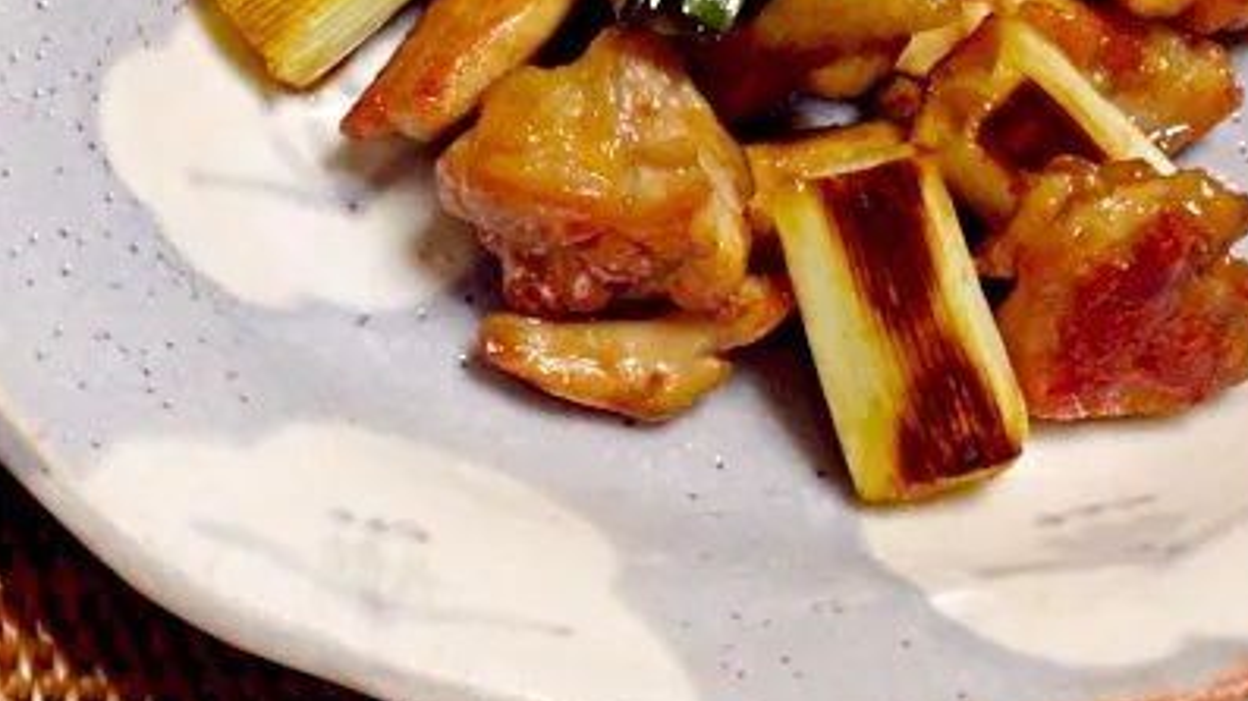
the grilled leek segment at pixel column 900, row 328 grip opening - 18 mm.
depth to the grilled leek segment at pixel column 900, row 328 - 276 mm.
